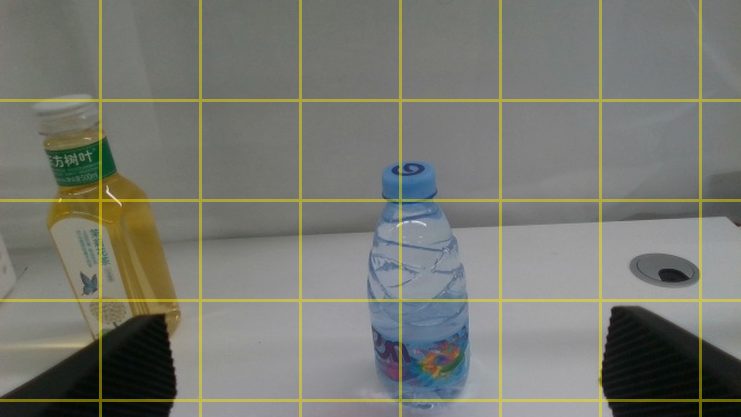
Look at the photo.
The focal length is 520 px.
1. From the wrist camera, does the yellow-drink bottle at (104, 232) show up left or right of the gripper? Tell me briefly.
The answer is left.
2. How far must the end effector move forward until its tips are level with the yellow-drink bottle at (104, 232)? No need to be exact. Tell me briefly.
Roughly 25 cm ahead of the tips.
